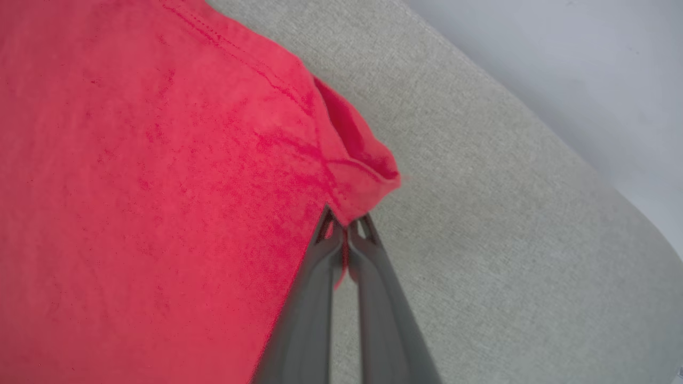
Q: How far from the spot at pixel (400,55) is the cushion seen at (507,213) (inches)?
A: 5.4
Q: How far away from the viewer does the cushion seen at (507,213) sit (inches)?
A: 7.6
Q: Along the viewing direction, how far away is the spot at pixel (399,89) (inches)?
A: 6.9
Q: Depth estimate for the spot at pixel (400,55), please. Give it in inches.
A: 6.8
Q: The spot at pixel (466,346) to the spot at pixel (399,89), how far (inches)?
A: 7.6
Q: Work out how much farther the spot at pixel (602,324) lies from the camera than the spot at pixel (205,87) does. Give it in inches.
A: 2.3
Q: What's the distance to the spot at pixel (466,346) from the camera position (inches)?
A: 7.5
